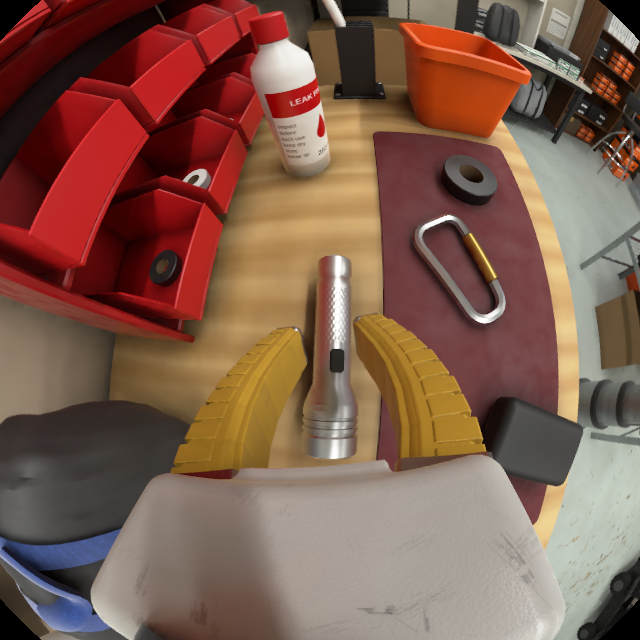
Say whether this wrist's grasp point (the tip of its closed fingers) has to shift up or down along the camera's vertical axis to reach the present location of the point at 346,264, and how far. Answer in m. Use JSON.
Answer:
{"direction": "up", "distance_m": 0.061}

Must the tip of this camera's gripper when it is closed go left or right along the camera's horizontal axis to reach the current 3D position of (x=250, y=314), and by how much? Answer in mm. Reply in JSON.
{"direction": "left", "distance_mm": 75}

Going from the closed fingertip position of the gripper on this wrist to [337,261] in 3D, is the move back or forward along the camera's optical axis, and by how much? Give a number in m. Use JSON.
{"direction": "forward", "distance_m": 0.040}

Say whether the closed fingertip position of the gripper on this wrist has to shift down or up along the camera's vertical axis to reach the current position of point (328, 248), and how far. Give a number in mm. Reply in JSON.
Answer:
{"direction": "up", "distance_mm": 87}

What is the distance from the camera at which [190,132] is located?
8.81 inches

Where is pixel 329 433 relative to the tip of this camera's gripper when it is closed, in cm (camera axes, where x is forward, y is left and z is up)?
(0.1, 0.0, -6.6)

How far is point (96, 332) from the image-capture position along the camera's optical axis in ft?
0.816

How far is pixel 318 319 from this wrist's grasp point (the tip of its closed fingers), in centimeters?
3.9

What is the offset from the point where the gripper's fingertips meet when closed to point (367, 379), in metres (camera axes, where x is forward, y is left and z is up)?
(0.050, -0.035, -0.037)

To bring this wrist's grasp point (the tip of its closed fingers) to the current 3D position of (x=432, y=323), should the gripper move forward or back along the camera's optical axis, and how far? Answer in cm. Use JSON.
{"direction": "forward", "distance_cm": 4.8}

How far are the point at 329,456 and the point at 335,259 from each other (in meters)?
0.154

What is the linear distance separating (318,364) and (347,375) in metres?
0.024

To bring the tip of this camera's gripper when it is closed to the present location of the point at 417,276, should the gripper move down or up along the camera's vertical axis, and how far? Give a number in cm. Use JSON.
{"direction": "up", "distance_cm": 5.6}

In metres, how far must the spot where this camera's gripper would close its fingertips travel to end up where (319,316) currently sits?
0.040

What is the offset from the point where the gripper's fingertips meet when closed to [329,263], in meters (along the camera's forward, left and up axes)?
(0.040, -0.002, 0.062)

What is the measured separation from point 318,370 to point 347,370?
0.073 ft

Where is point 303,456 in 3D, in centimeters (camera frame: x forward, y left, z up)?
(20.8, 1.5, -12.3)

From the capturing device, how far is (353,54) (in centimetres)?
23.3

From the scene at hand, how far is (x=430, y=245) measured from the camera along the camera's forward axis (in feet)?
0.766

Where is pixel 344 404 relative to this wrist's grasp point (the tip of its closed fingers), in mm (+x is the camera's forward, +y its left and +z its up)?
(9, -11, -46)
